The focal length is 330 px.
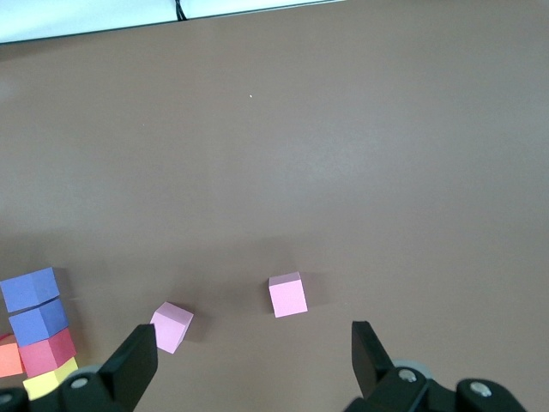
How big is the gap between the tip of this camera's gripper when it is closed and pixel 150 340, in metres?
0.049

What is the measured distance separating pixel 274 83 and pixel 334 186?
0.235 meters

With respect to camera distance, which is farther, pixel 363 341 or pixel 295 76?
pixel 295 76

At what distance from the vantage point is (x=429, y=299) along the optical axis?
66.2 centimetres

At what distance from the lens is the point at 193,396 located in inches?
26.69

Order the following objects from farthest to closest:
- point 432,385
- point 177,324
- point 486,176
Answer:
point 486,176 → point 177,324 → point 432,385

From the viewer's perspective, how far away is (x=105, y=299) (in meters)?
0.673

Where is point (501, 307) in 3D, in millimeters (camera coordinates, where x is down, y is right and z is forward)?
(201, 451, 659)

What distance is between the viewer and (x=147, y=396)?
68.0 centimetres

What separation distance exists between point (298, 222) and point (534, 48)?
56.9cm

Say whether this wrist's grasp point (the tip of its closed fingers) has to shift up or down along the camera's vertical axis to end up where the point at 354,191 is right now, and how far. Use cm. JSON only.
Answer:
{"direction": "up", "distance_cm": 9.0}

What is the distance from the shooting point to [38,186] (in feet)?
2.185

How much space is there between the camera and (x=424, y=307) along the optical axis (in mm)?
662

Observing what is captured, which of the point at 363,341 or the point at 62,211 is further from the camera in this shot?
the point at 62,211

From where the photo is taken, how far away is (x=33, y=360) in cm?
62.2

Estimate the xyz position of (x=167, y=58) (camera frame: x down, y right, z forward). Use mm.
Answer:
(-294, -215, 653)

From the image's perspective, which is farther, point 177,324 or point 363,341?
point 177,324

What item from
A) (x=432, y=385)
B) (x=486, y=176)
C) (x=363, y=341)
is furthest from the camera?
(x=486, y=176)

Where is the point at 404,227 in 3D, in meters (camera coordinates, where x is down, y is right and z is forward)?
(0.039, 0.254, 0.657)

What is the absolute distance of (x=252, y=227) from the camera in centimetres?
66.2

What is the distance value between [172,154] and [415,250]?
1.701 ft

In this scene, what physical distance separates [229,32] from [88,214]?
459 millimetres

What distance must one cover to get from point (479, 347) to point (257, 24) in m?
0.781

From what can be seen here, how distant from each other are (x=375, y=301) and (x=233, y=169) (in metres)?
0.387

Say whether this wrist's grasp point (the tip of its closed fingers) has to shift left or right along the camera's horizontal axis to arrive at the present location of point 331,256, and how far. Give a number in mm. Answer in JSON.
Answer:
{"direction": "right", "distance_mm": 120}

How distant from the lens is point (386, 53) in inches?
25.37

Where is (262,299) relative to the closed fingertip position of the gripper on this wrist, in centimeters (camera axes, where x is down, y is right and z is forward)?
(12.6, -1.8, 50.3)
